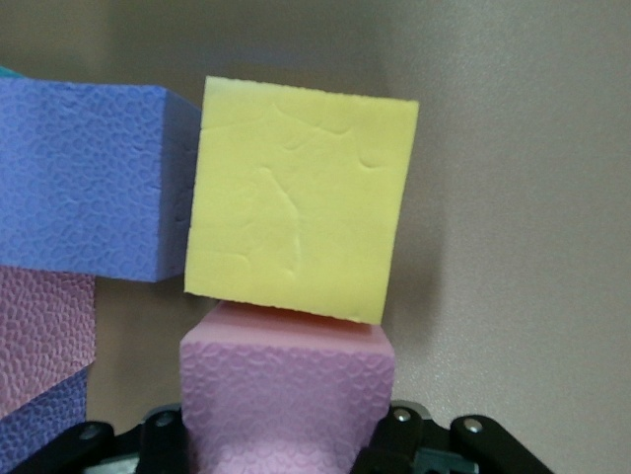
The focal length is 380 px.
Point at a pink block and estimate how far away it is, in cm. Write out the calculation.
Pixel: (286, 394)
Edge pixels: (181, 388), (390, 388)
Size in pixels = 390 - 181 = 209 px
Physical size ≈ 5.9 cm
Distance from the camera = focal length × physical size / size in pixels = 380 × 5.9 / 209 = 10.7 cm
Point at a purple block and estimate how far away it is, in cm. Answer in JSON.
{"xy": [89, 183], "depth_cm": 11.5}
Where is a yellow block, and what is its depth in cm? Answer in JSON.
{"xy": [300, 202], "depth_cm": 10.8}
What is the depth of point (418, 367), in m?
0.167
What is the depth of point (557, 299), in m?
0.157
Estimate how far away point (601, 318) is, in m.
0.155
